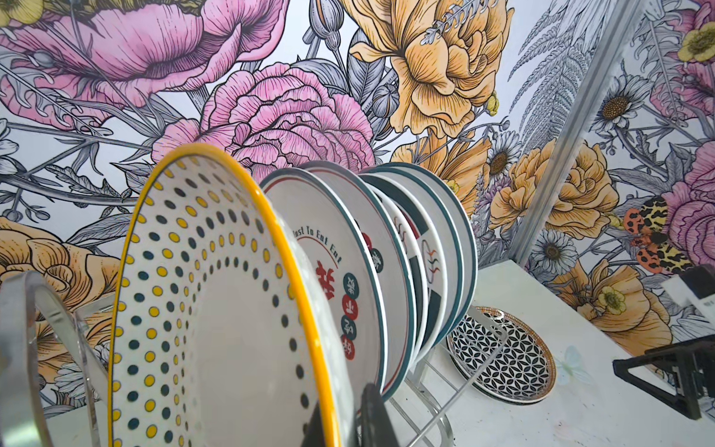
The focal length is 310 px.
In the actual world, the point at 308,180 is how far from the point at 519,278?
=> Approx. 82.5 centimetres
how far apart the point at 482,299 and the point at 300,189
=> Approx. 69.4 centimetres
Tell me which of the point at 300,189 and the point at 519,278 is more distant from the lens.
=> The point at 519,278
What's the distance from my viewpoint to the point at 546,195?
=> Approx. 86.3 centimetres
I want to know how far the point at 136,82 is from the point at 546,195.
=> Approx. 91.9 centimetres
